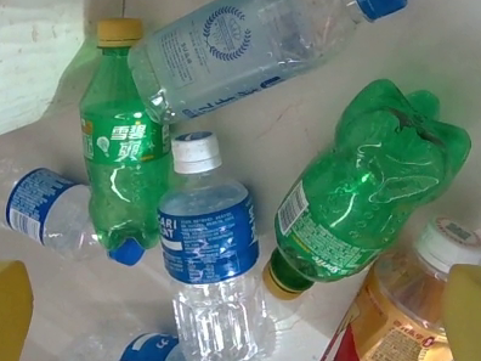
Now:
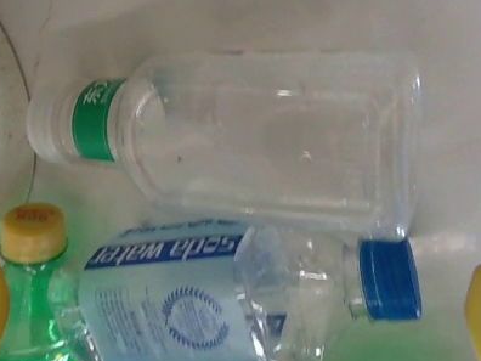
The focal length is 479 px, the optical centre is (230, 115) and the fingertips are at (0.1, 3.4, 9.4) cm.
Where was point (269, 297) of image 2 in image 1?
[278, 0]
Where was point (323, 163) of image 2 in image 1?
out of view
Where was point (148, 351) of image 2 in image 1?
[197, 77]
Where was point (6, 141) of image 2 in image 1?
out of view
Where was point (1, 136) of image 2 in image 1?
out of view
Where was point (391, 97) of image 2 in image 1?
out of view
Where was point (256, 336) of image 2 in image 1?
[272, 35]
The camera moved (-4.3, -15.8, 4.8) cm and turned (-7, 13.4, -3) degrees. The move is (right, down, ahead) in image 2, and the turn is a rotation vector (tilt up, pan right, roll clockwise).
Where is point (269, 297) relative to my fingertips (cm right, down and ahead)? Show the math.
Same point in image 1: (278, 0)
Lens distortion: small
Corrected for the turn = (278, 0) rotated by (7, -13.4, 3) degrees = (173, -65)
Parallax in y = -65 - 297 = -362 px
Pixels from centre = -65 - 115 = -180 px
Depth = (focal length × move down - pixels from centre × move ahead) / parallax = (479 × (-15.8) - (-180) × 4.8) / (-362) = (-7568.2 - (-864)) / (-362) = -6704.2 / (-362) = 18.5 cm
Right of the camera = (x - centre x) × depth / focal length = (269 - 230) × 18.5 / 479 = 1.5 cm
Down from the camera = (y - centre y) × depth / focal length = (297 - 115) × 18.5 / 479 = 7.0 cm
Offset = (right, down, depth) - fingertips = (1.5, 7.0, 18.5) - (0.1, 3.4, 9.4) = (1.4, 3.6, 9.1) cm
Would the fingertips close on that exact spot? no
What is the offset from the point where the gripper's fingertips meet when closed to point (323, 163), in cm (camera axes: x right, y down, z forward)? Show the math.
Same point in image 1: out of view, so can't triangulate
Estimated depth ≈ 14.6 cm
Right of the camera = (x - centre x) × depth / focal length = (323 - 230) × 14.6 / 479 = 2.8 cm
Down from the camera = (y - centre y) × depth / focal length = (163 - 115) × 14.6 / 479 = 1.5 cm
Offset = (right, down, depth) - fingertips = (2.8, 1.5, 14.6) - (0.1, 3.4, 9.4) = (2.7, -1.9, 5.2) cm
Would the fingertips close on that exact spot? no
